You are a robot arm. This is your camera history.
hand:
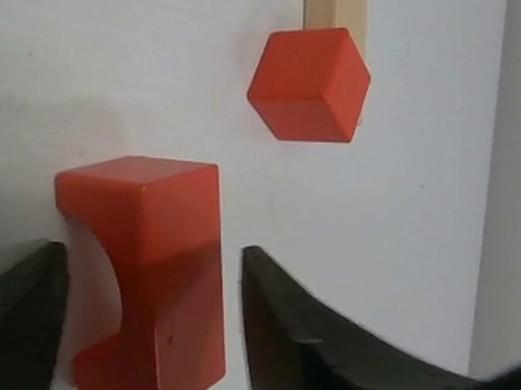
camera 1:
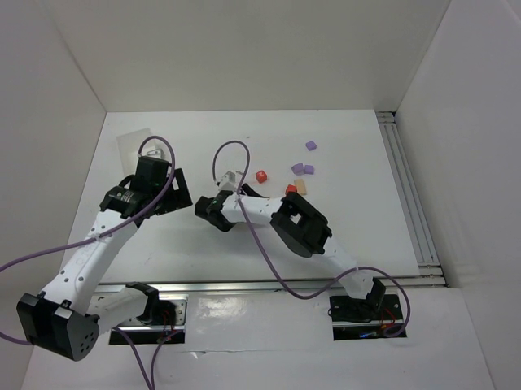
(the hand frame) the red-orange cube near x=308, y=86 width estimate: 43 millimeters
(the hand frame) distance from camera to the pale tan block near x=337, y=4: 233 millimeters
